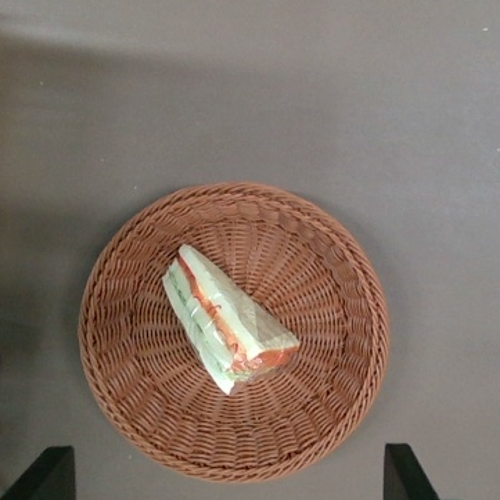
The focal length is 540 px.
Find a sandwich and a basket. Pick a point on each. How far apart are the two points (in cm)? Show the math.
Sandwich: pixel (226, 326), depth ≈ 45.1 cm
Basket: pixel (143, 417), depth ≈ 53.2 cm
Gap across the image ≈ 14.1 cm
Depth gap = 53.2 - 45.1 = 8.1 cm
Straight-line distance = √(gap across the image² + depth gap²) = √(14.1² + 8.1²) = 16.3 cm
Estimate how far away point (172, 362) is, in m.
0.55
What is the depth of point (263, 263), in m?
0.54
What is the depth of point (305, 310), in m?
0.55
